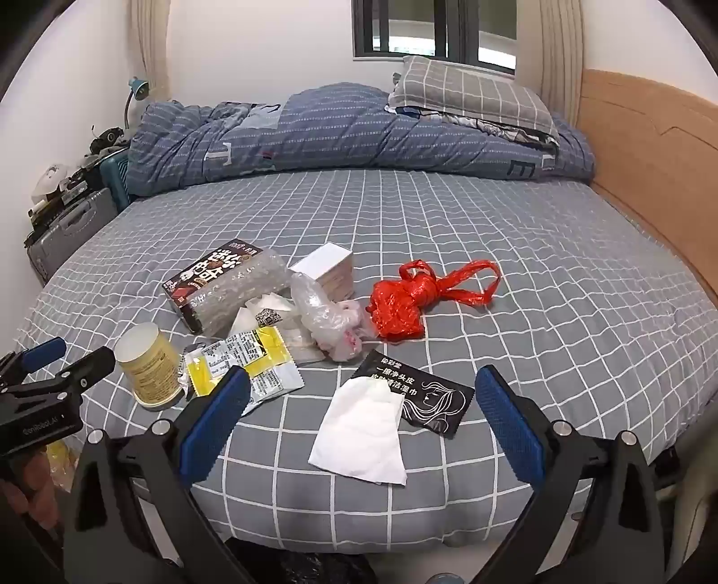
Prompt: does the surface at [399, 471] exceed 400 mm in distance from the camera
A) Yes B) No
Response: B

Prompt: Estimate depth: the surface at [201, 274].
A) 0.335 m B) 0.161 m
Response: A

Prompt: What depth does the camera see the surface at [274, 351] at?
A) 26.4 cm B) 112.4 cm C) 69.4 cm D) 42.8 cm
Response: A

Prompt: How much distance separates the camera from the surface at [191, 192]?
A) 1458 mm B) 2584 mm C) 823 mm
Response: C

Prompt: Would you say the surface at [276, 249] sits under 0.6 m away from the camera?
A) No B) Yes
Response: B

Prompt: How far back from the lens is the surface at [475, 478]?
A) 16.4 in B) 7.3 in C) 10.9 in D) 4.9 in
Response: B

